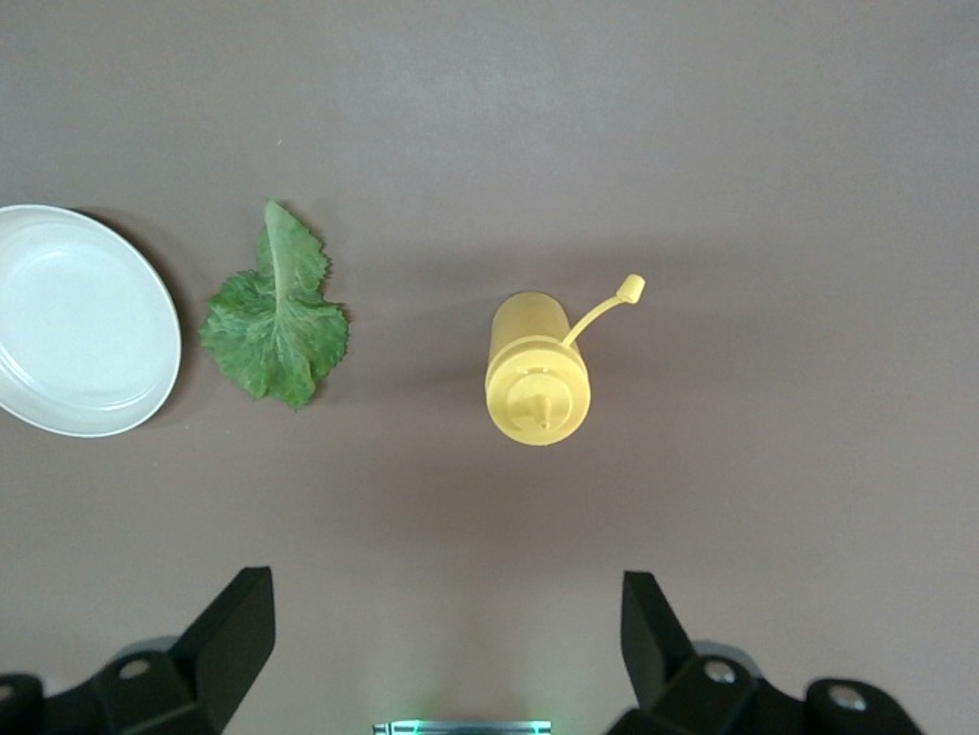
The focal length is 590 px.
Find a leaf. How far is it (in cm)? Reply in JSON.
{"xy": [273, 336], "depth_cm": 49.5}
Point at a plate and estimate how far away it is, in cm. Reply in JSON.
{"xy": [89, 328], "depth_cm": 51.1}
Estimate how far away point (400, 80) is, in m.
0.445
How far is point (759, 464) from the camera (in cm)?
54.0
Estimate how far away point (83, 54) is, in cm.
44.5
